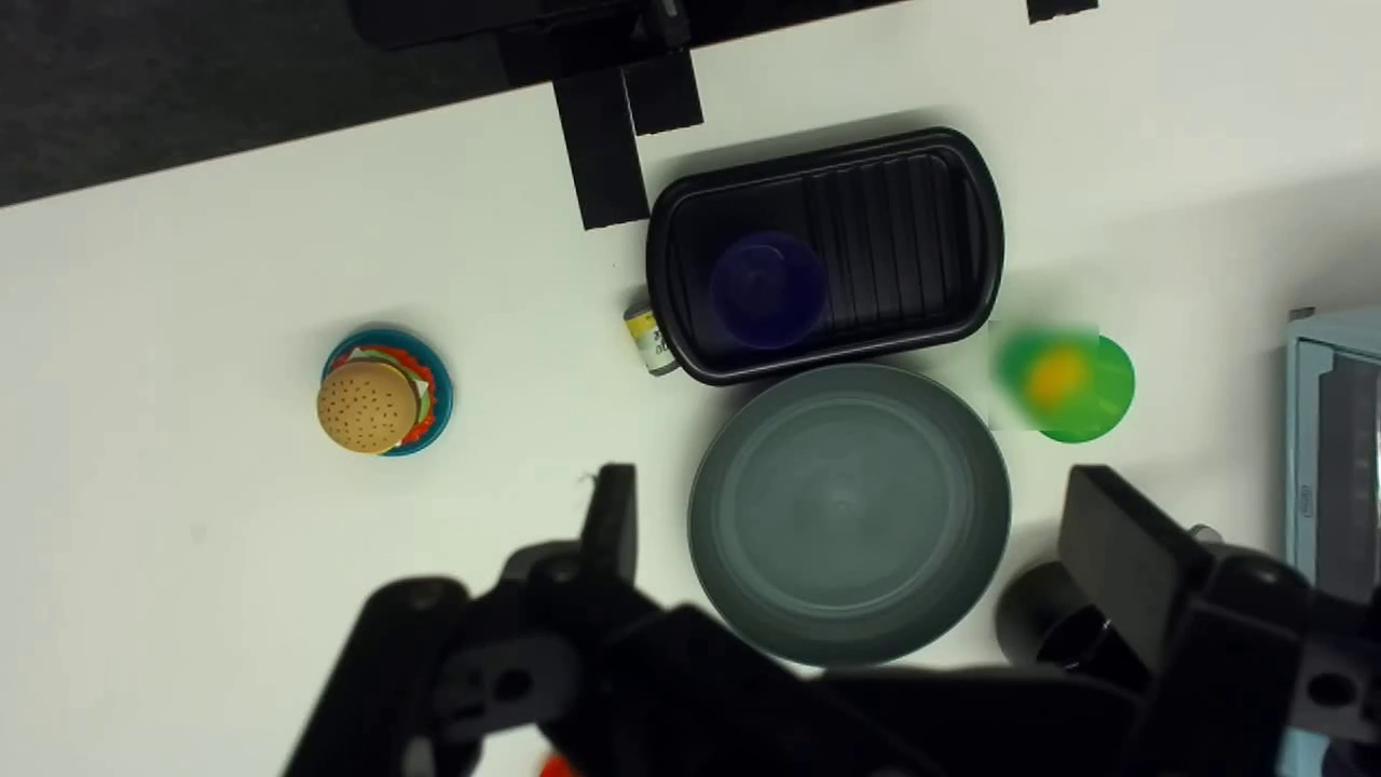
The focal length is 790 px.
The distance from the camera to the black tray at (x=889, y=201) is 58.3 centimetres.
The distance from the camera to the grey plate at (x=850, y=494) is 64.1 centimetres.
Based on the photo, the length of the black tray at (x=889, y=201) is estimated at 26.1 centimetres.
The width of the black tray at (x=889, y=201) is 15.2 centimetres.
